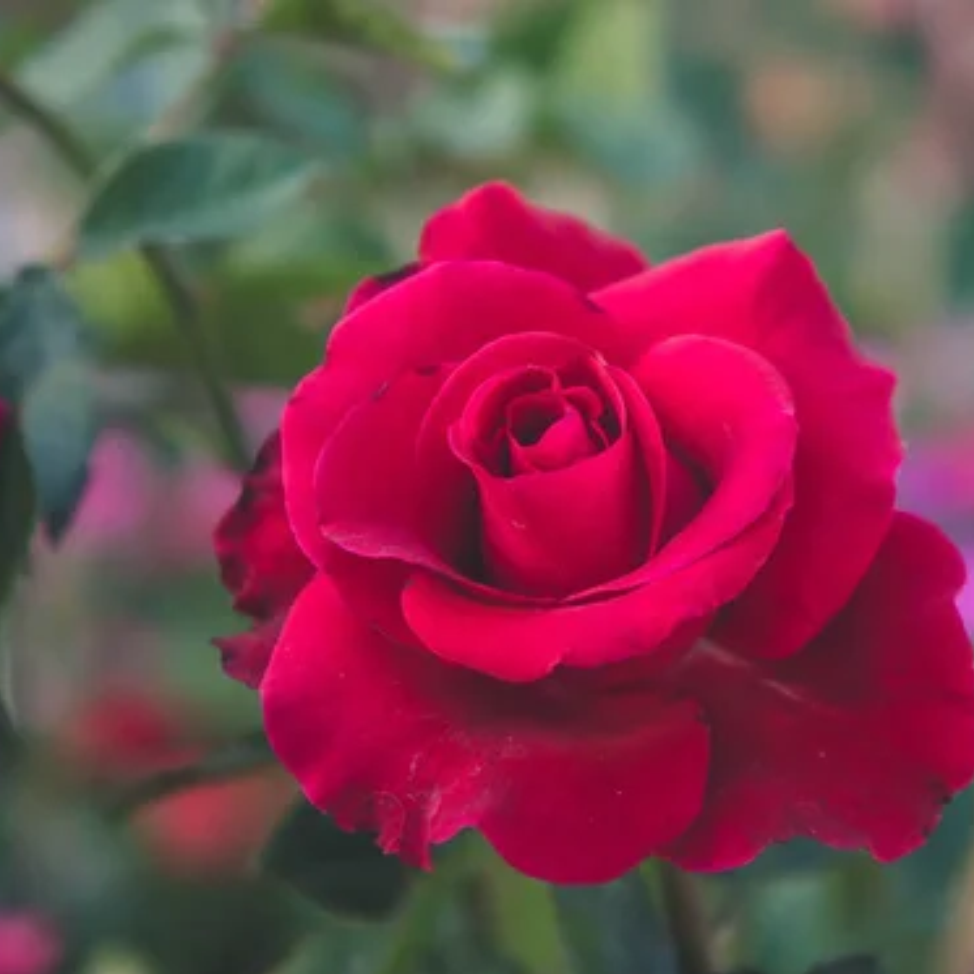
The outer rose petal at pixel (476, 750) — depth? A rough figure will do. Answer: Roughly 33 cm.
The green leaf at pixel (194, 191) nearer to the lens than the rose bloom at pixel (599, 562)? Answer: No.
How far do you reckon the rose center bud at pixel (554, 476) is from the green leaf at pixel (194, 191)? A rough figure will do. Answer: My estimate is 12 cm.
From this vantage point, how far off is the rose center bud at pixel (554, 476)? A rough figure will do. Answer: Around 34 cm.
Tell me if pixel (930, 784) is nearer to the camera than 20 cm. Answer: No.
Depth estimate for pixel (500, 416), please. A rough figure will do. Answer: It's roughly 35 cm from the lens.
